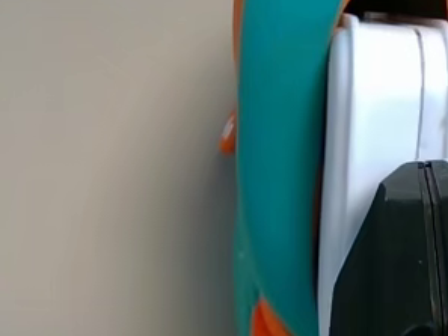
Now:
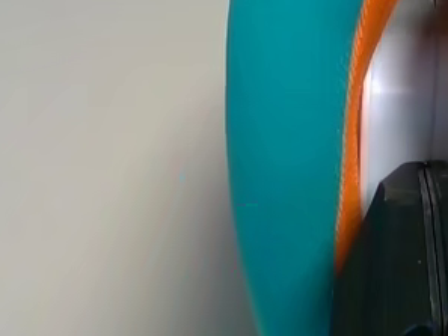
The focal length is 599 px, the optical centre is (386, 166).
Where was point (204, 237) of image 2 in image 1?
[176, 201]
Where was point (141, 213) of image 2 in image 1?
[116, 184]
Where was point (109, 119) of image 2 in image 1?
[72, 105]
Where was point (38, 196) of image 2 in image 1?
[17, 177]
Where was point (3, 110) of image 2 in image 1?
out of view
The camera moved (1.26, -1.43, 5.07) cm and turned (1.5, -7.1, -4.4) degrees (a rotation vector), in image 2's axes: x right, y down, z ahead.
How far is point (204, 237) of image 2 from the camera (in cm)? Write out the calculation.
Match in image 1: (176, 201)
Lens distortion: small
With the camera's turn undone = (176, 201) rotated by (-1.5, 7.1, 4.4) degrees = (253, 202)
Parallax in x = 253 − 204 = 49 px
Pixels from centre = 253 − 386 = -133 px
Depth = (focal length × move right − pixels from centre × move ahead) / parallax = (599 × 1.26 − (-133) × 5.07) / 49 = (754.74 − (-674.31)) / 49 = 1429.05 / 49 = 29.2 cm
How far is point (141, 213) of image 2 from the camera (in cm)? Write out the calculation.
Match in image 1: (116, 184)
Lens distortion: small
With the camera's turn undone = (116, 184) rotated by (-1.5, 7.1, 4.4) degrees = (200, 181)
Parallax in x = 200 − 141 = 59 px
Pixels from centre = 200 − 386 = -186 px
Depth = (focal length × move right − pixels from centre × move ahead) / parallax = (599 × 1.26 − (-186) × 5.07) / 59 = (754.74 − (-943.02)) / 59 = 1697.76 / 59 = 28.8 cm
